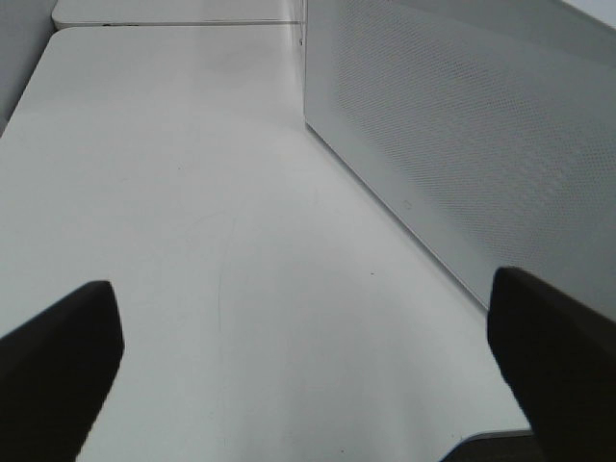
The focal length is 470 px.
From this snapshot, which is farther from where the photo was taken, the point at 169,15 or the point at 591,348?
the point at 169,15

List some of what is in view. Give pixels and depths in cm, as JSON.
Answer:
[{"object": "bench", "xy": [173, 192], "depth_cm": 49.6}, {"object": "white perforated panel", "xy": [462, 125], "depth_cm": 34.1}]

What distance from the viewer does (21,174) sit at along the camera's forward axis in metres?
0.509

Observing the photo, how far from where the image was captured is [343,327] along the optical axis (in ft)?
1.312

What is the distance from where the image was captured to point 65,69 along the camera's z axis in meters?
0.635

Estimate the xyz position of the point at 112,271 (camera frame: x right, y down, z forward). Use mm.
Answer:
(-176, 56, 432)

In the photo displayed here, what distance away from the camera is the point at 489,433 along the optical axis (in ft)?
1.142

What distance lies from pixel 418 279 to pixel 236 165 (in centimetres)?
23.1

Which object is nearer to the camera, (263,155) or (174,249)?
(174,249)

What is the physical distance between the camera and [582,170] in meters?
0.272

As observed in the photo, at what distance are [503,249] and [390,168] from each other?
13.2cm

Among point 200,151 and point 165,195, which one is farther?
point 200,151

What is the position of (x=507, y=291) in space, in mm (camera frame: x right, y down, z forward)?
(48, 19, 113)

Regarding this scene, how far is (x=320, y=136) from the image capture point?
0.555m

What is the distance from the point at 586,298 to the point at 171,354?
0.991 feet

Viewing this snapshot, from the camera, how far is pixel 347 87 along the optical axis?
1.480 feet

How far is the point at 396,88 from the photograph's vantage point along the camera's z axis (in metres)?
0.388

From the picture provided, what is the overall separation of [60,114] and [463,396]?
532 mm
